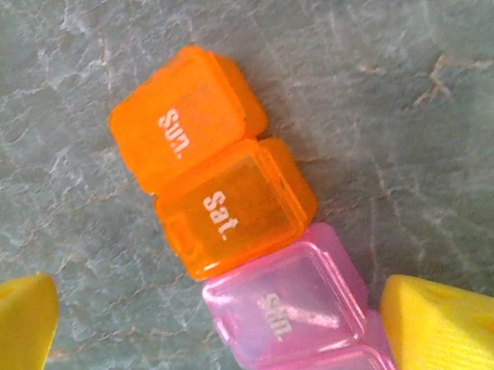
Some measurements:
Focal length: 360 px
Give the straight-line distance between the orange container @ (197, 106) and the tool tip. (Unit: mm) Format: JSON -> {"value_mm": 49}
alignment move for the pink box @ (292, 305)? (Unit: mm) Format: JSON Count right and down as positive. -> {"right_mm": 19, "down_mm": 4}
